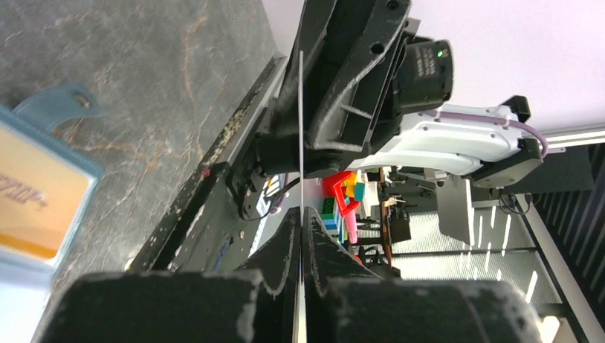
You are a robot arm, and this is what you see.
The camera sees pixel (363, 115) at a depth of 0.21 m.
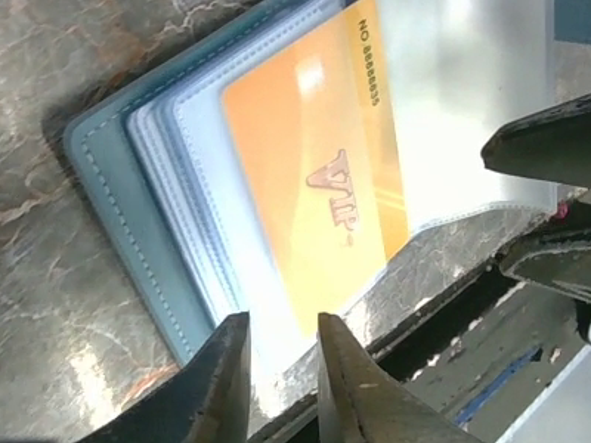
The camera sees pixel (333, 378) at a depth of 0.10 m.
